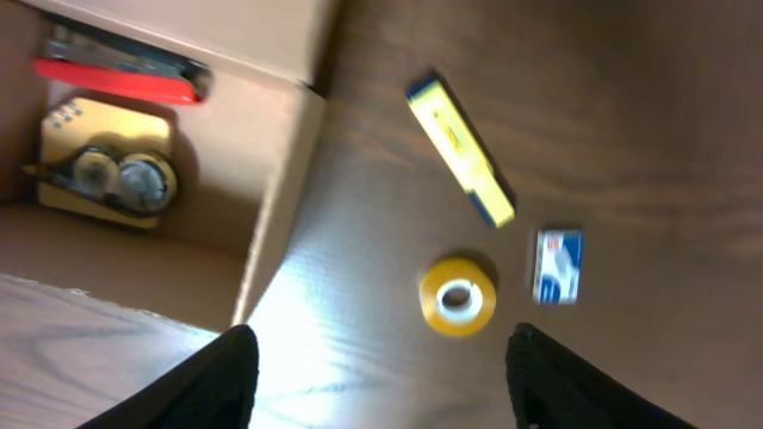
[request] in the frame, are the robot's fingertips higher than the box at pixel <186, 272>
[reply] No.
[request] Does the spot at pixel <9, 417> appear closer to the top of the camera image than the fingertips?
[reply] No.
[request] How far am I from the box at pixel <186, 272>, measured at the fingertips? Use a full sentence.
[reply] The gap between the jaw tips and the box at pixel <186, 272> is about 19.8cm.
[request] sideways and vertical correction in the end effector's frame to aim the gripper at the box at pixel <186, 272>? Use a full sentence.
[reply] In the gripper's own frame, pointing the fingers straight at the box at pixel <186, 272> calls for a shift of 12.5cm to the left and 6.8cm down.
